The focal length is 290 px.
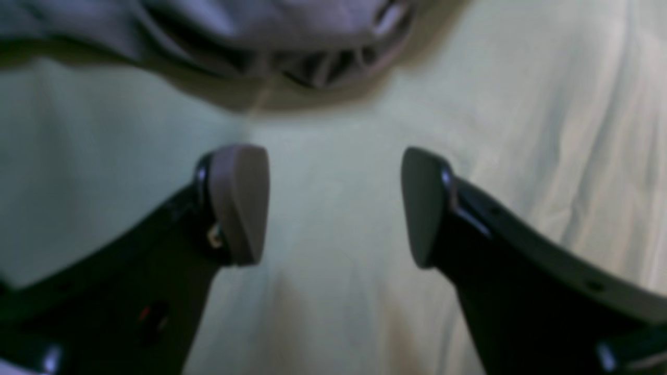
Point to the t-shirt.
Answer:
(261, 31)

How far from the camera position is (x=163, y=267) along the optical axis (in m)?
0.067

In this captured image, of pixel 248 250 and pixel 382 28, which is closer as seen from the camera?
pixel 248 250

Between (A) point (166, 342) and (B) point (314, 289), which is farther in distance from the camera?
(B) point (314, 289)

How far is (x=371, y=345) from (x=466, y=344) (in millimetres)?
68

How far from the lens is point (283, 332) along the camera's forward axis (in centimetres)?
18.5

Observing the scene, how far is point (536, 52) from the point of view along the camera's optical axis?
230 mm

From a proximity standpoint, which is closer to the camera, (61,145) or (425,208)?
(425,208)

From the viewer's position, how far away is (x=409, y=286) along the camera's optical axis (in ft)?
0.650

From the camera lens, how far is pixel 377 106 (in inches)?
8.25

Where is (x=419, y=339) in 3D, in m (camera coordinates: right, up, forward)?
(0.058, -0.104, 0.195)

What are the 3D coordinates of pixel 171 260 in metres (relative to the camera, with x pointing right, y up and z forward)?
(-0.040, -0.018, 0.069)

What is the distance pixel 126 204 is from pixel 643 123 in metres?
0.400

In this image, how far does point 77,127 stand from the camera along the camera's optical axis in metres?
0.185

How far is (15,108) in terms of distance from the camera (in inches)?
7.18

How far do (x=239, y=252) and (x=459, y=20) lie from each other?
243mm

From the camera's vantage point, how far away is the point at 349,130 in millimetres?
205

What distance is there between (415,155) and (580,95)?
9.02 inches
